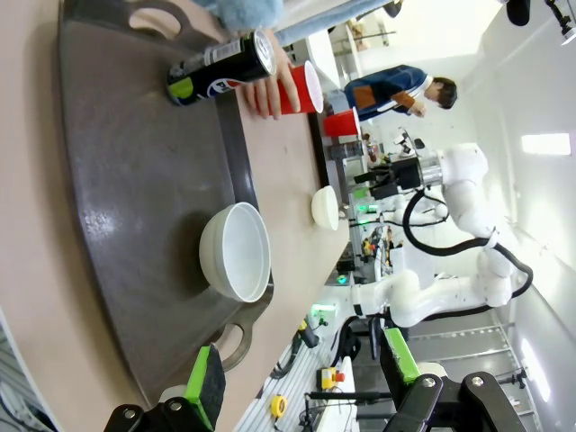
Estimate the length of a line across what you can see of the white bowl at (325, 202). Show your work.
Real span ≈ 9.9 cm
Edges: (323, 188), (326, 228)
Span in pixels = sqrt((326 - 323)^2 + (228 - 188)^2) = 40 px
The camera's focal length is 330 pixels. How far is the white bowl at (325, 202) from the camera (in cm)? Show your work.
Depth = focal length * real span / span in pixels = 330 * 9.9 / 40 = 81.7 cm
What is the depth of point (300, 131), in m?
0.817
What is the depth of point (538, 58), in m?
2.043
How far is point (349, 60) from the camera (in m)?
3.811
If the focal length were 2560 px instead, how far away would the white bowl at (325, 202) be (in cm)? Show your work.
Depth = focal length * real span / span in pixels = 2560 * 9.9 / 40 = 633.6 cm
